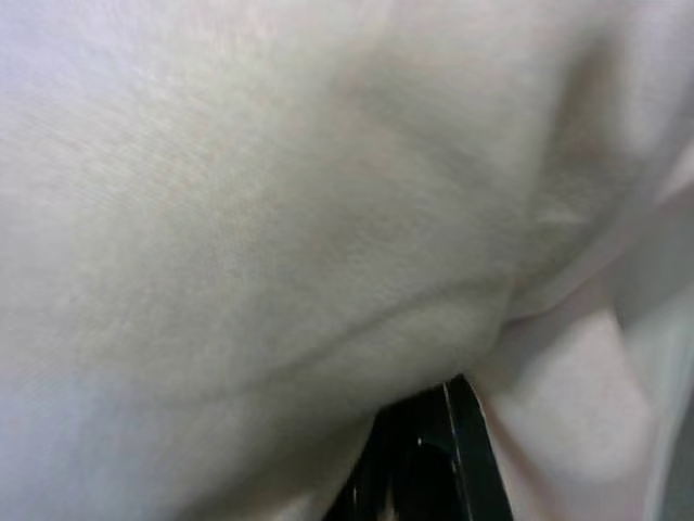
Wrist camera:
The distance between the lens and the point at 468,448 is 6.3 centimetres.
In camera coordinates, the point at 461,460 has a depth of 6.2 centimetres.
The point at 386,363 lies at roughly 6.3 centimetres from the camera.
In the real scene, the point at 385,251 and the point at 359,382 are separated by 1.9 centimetres, point to point.
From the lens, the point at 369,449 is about 6.5 centimetres away.
